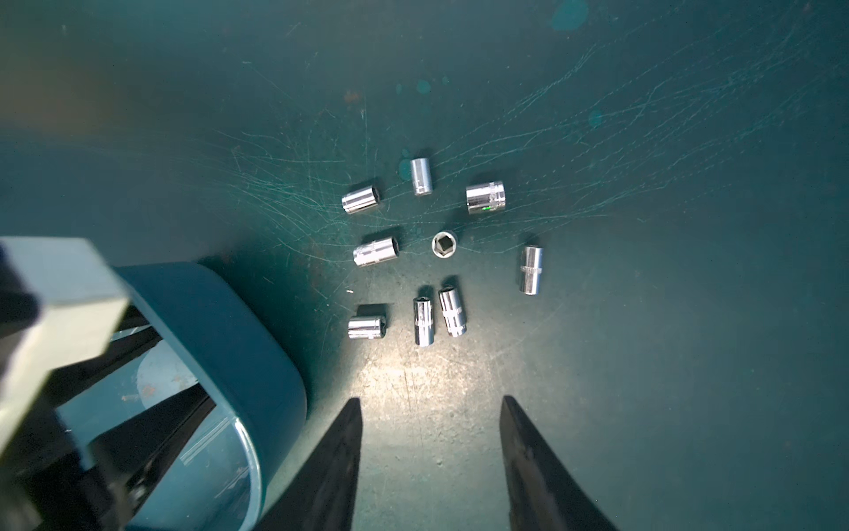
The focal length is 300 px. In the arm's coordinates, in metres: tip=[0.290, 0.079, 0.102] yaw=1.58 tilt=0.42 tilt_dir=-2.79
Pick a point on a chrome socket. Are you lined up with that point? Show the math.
Chrome socket: at (376, 251)
Going straight down, the gripper lands at: (453, 334)
Error right in the picture ~ -0.047 m
Error up in the picture ~ 0.047 m
Picture right, in the arm's axes = (cos(yaw), sin(yaw)) = (cos(1.58), sin(1.58)) = (-0.009, 1.000)
Picture up, in the arm's axes = (-sin(yaw), cos(yaw)) = (-1.000, -0.009)
Move = error right * picture right + error up * picture up = -0.047 * (-0.009, 1.000) + 0.047 * (-1.000, -0.009) = (-0.047, -0.047) m
New position = tip + move = (0.290, 0.079) + (-0.047, -0.047) = (0.243, 0.032) m
Distance to move = sqrt((-0.047)**2 + (-0.047)**2) = 0.066 m
Lined up (within 0.02 m)? 0.066 >= 0.02, so no
